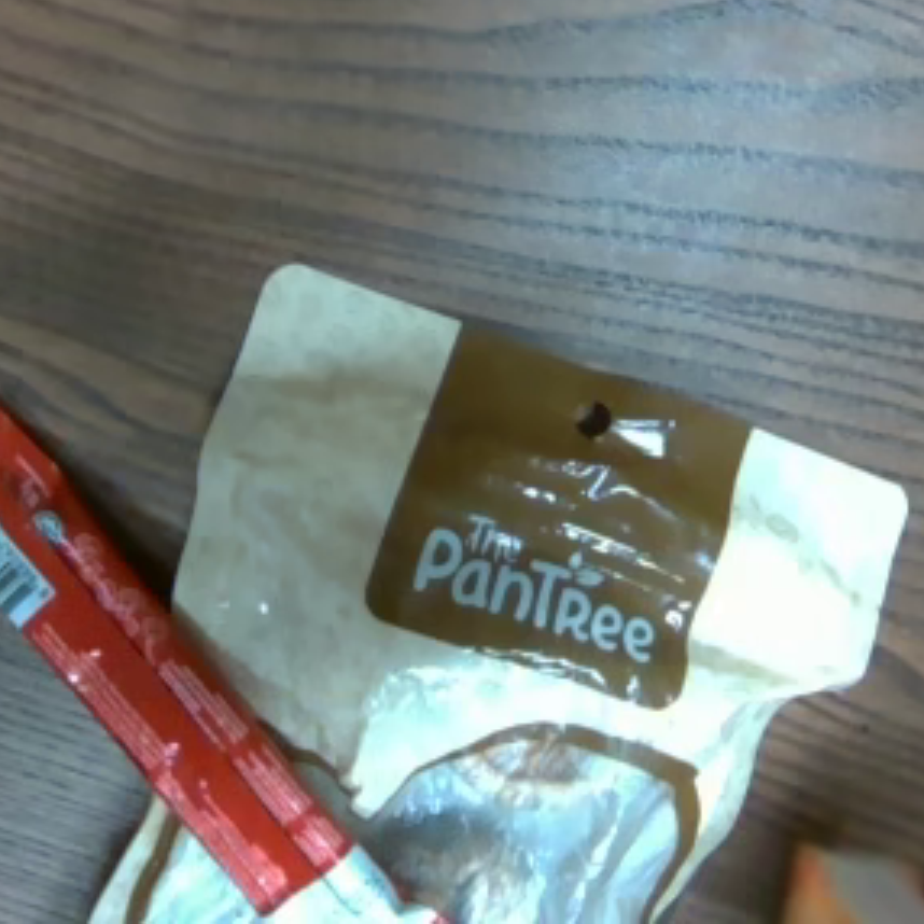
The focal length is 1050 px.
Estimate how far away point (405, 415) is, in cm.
22.5
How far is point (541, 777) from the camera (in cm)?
22.5
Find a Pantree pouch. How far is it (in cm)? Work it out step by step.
Location: (525, 573)
Opposite edges: (192, 530), (764, 725)
Span in pixels = √((764 - 192)² + (725 - 530)²) = 604 px
Physical span ≈ 13.4 cm
Distance from the camera = focal length × physical span / span in pixels = 1050 × 13.4 / 604 = 23.3 cm
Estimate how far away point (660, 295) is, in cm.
23.5
